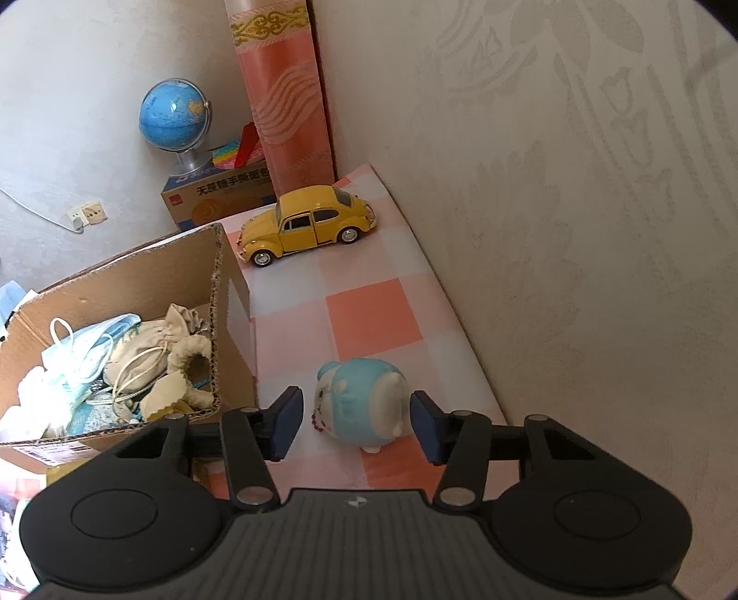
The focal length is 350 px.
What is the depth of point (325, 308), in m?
0.246
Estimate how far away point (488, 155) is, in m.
0.139
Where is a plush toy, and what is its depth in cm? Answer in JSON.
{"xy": [365, 404], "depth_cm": 15.4}
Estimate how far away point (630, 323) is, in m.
0.081
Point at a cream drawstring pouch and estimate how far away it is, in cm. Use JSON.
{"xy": [152, 351], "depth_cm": 19.0}
